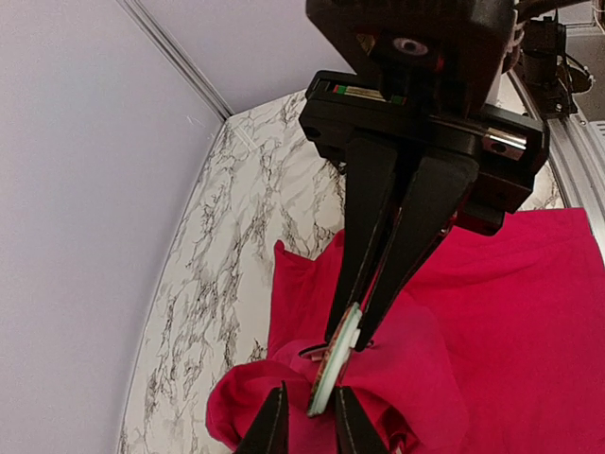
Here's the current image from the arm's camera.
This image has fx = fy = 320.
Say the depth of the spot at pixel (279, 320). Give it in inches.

The spot at pixel (279, 320) sits about 16.4 inches away.

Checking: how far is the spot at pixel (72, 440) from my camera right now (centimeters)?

38.2 centimeters from the camera.

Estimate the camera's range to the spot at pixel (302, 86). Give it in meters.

0.768 meters.

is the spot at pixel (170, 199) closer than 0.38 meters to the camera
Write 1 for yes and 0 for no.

0

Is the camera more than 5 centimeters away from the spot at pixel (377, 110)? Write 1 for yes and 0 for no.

1

